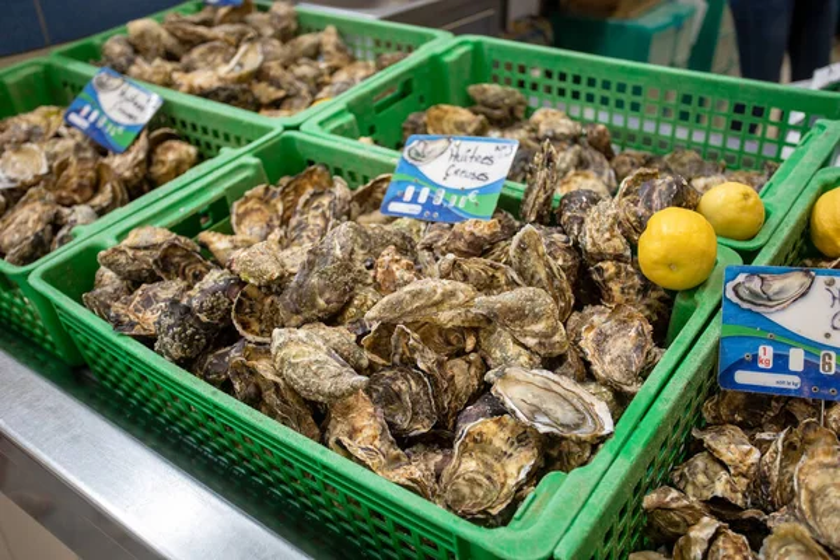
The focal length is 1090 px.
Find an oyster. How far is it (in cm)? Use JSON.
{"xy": [550, 403], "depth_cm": 80.7}
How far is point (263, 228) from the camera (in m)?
1.105
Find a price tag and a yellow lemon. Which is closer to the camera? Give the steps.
Price tag: pixel (450, 178), depth ≈ 104.7 cm
Yellow lemon: pixel (676, 249), depth ≈ 85.6 cm
Depths: 85.6 < 104.7
Answer: yellow lemon
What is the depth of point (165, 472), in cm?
89.0
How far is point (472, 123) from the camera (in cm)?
127.4
